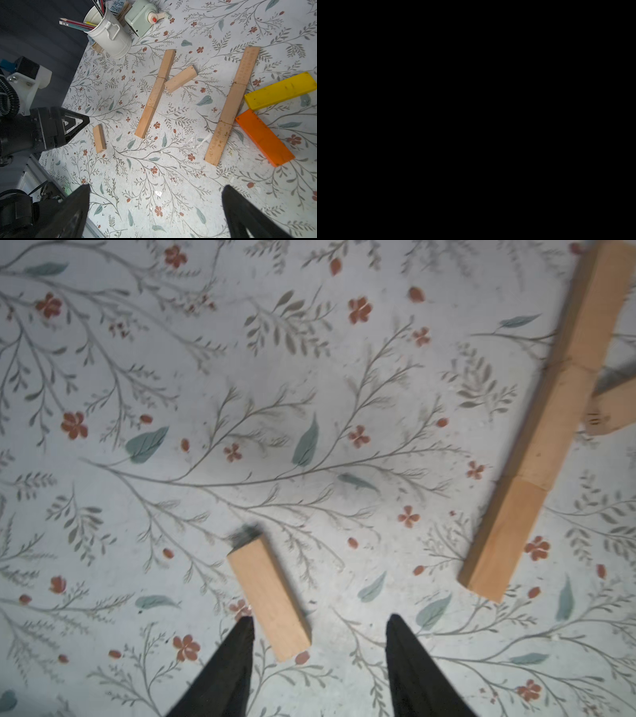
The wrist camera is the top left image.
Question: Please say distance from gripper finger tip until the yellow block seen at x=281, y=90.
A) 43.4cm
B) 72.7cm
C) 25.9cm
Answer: C)

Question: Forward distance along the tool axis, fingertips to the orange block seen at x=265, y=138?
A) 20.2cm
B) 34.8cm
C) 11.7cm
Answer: C)

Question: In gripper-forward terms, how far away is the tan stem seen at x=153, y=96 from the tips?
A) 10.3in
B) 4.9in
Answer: A)

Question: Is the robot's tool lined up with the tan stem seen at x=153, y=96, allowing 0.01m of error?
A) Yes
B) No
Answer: B)

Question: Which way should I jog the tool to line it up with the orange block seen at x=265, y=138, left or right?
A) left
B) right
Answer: B)

